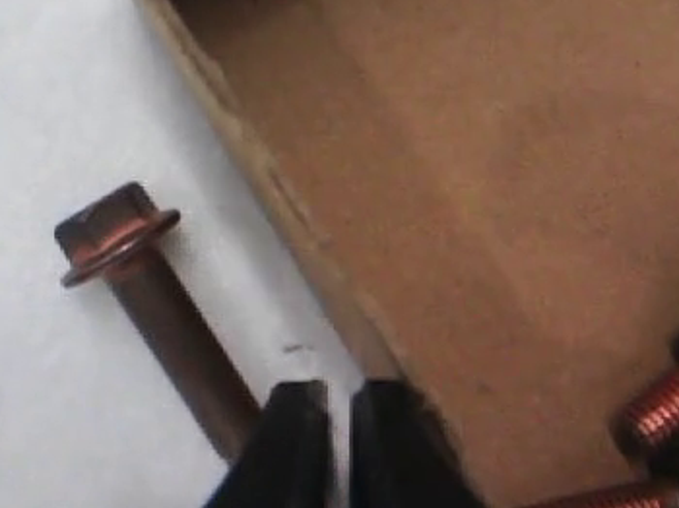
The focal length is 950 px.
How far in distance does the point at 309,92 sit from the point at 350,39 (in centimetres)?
1.2

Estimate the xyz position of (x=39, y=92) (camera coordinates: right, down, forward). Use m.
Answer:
(-0.051, -0.027, 0.159)

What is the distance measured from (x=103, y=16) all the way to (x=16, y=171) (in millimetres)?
30

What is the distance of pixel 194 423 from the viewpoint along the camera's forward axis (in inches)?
6.54

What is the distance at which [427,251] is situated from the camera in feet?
0.556

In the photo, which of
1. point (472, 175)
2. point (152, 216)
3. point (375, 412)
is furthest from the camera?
point (472, 175)

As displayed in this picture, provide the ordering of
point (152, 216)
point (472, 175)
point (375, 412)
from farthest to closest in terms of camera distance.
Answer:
1. point (472, 175)
2. point (152, 216)
3. point (375, 412)

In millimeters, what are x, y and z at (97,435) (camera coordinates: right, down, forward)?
(-41, 31, 163)

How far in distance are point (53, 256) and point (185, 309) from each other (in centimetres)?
2.7

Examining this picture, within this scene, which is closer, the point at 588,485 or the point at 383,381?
the point at 383,381

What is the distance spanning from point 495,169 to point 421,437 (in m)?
0.081

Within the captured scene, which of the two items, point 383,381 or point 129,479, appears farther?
point 129,479

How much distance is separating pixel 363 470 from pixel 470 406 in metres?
0.071

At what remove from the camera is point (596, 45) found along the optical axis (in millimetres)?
173

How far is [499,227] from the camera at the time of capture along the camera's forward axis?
0.563ft

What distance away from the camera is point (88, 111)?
16.1cm

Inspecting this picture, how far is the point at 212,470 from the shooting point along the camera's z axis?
0.167 m

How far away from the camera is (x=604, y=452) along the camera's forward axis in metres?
0.177

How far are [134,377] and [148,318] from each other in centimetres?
1.9

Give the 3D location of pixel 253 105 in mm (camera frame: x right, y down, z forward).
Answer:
(-15, -25, 161)

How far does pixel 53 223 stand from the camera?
0.160 m

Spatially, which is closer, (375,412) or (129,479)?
(375,412)

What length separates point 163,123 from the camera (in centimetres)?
16.3
